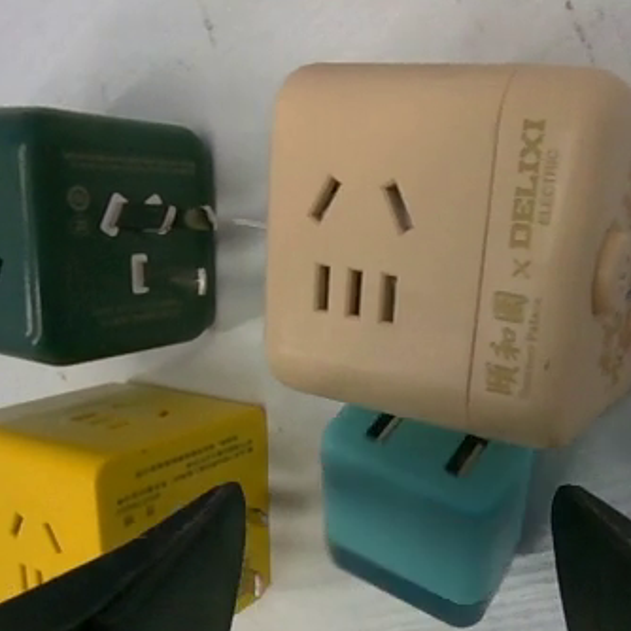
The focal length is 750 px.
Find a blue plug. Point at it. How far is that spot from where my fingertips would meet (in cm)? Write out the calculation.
Where the fingertips would meet: pixel (397, 503), depth ≈ 14.9 cm
Blue plug: pixel (424, 501), depth ≈ 14.8 cm
Ahead = object depth − fingertip depth = 14.8 − 14.9 = -0.1 cm
Right of the fingertips ≈ 0.5 cm
Down from the fingertips ≈ -0.1 cm
Distance = √(ahead² + right² + down²) = √((-0.1)² + 0.5² + (-0.1)²) = 0.5 cm
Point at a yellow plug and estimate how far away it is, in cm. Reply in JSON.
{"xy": [59, 478], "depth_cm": 16.7}
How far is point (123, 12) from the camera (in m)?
0.20
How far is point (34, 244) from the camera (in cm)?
15.8
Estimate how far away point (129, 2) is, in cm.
20.2
